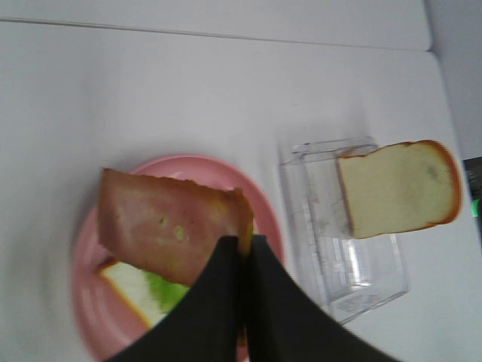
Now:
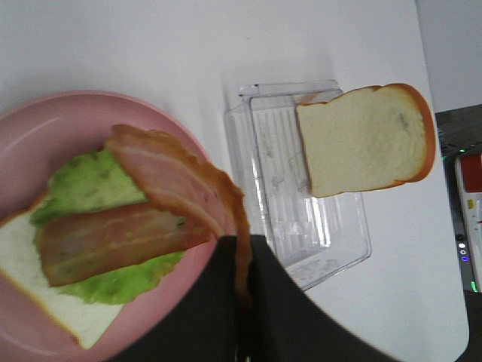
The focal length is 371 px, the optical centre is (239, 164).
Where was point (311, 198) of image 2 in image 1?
[353, 239]
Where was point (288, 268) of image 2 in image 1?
[335, 301]
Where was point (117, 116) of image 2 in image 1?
[199, 171]
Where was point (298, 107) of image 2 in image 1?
[339, 159]
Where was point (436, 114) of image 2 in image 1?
[464, 161]
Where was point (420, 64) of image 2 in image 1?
[445, 117]
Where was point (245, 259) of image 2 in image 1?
on the gripper
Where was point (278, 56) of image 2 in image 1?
[320, 117]
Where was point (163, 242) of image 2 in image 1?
hidden
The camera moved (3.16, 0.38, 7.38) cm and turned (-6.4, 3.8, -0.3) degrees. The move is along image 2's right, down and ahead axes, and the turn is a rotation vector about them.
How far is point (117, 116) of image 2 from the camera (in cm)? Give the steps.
Match in image 1: (199, 171)
Lens distortion: small
Corrected for the turn = (199, 171) rotated by (6.4, -3.8, 0.3) degrees = (174, 129)
Parallax in x = 174 - 117 = 57 px
Pixels from centre = 174 - 239 = -65 px
Depth = (focal length * move right - pixels from centre * move ahead) / parallax = (371 * 3.16 - (-65) * 7.38) / 57 = (1172.36 - (-479.7)) / 57 = 1652.06 / 57 = 29.0 cm
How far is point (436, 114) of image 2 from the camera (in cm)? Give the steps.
Match in image 1: (464, 161)
Lens distortion: small
Corrected for the turn = (464, 161) rotated by (6.4, -3.8, 0.3) degrees = (433, 121)
Parallax in y = 121 - 114 = 7 px, too small to triangulate
Depth ~ 60.9 cm
